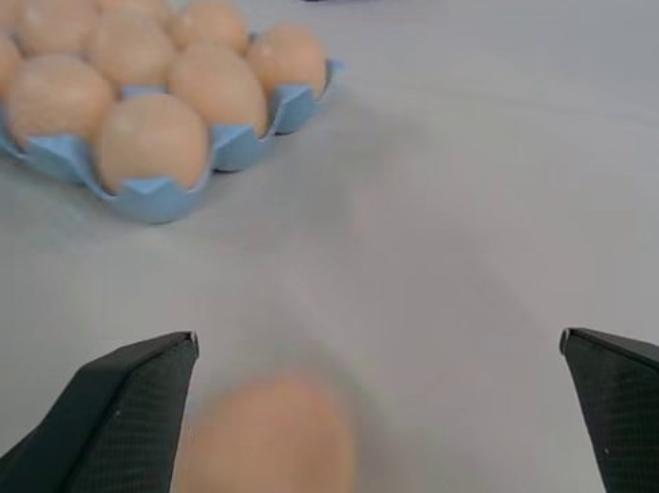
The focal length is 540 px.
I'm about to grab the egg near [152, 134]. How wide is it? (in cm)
4.2 centimeters

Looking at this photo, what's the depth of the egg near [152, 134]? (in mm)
203 millimeters

